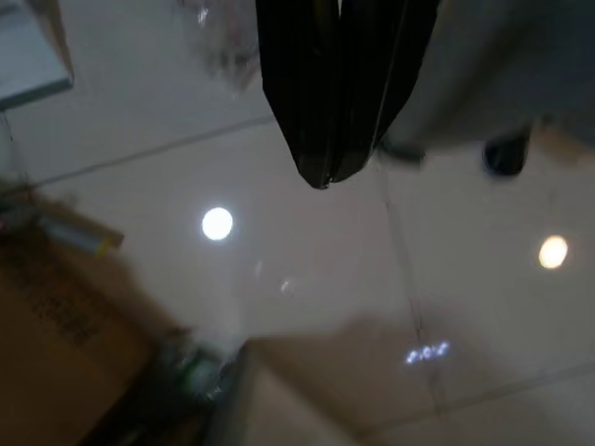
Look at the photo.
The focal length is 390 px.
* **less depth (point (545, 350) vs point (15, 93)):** point (15, 93)
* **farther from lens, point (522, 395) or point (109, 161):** point (522, 395)
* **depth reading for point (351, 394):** 0.756 meters
